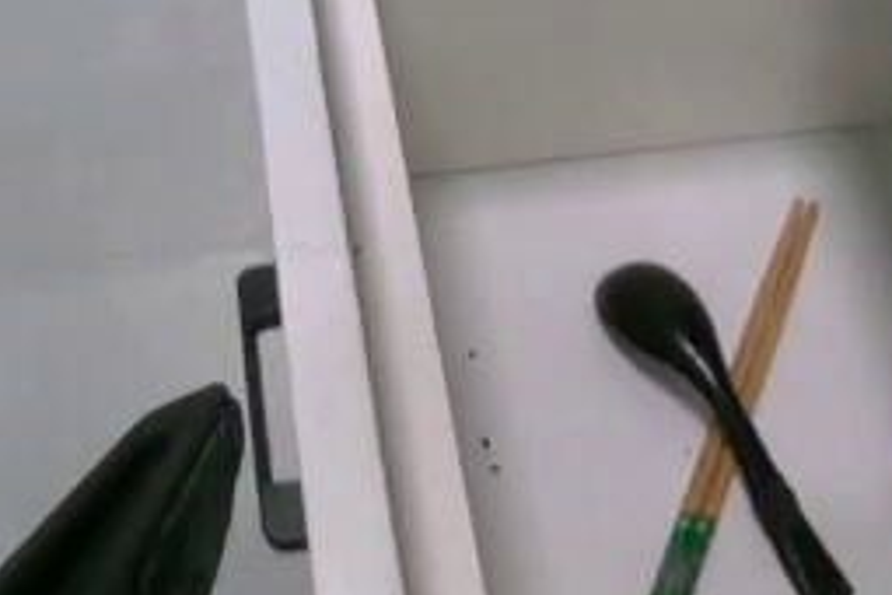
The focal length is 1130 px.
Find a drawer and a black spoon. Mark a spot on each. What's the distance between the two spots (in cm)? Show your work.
Drawer: pixel (645, 43), depth ≈ 44.1 cm
Black spoon: pixel (652, 309), depth ≈ 43.9 cm
Gap across the image ≈ 10.5 cm
Depth gap = 44.1 - 43.9 = 0.2 cm
Distance = sqrt(gap across the image^2 + depth gap^2) = sqrt(10.5^2 + 0.2^2) = 10.5 cm
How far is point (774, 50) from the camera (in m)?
0.46
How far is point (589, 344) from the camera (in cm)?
44.9
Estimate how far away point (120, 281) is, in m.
0.89
